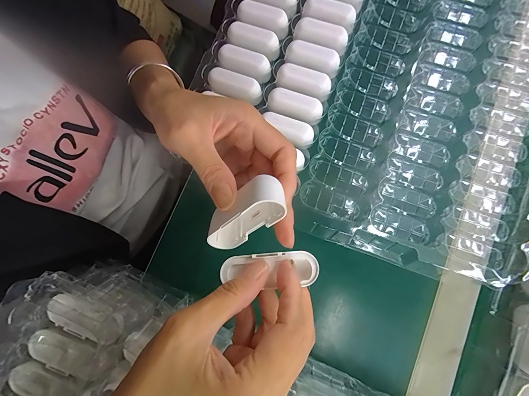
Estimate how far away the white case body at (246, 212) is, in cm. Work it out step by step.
Edge pixels: (206, 239), (283, 189)
True size: about 6.0 cm
Apparent size = sqrt((283 - 206)^2 + (239 - 189)^2) = 92 px
Focal length: about 260 px
Depth = focal length * true size / apparent size = 260 * 6.0 / 92 = 17.0 cm
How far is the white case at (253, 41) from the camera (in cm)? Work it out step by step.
Edge pixels: (227, 28), (279, 52)
True size: about 6.8 cm
Apparent size = sqrt((279 - 227)^2 + (52 - 28)^2) = 57 px
Depth = focal length * true size / apparent size = 260 * 6.8 / 57 = 31.0 cm
